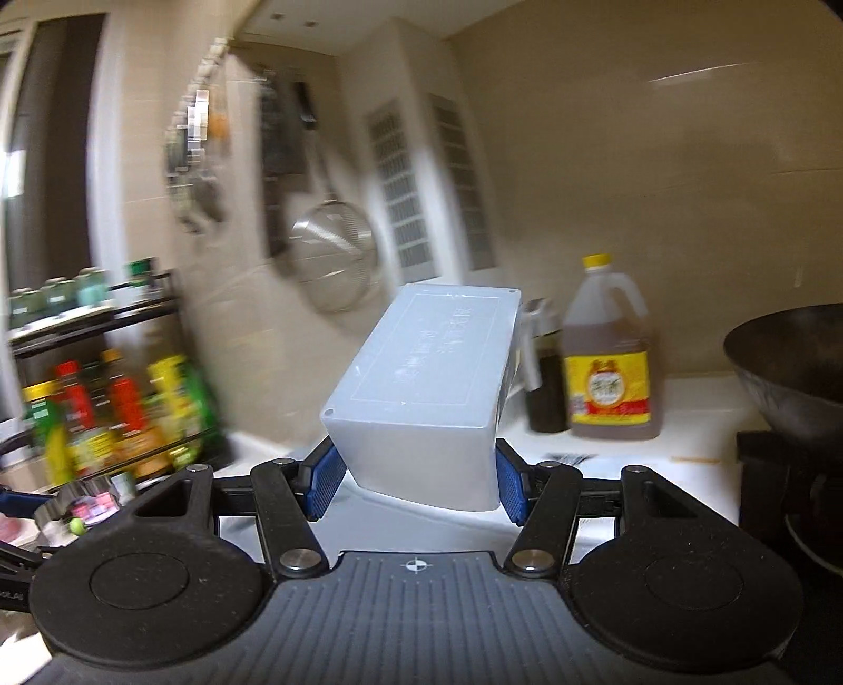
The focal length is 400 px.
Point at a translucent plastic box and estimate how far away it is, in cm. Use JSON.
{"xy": [411, 414], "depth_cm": 11.2}
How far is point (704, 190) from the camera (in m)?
0.421
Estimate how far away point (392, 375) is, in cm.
12.8
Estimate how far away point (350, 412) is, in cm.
11.6
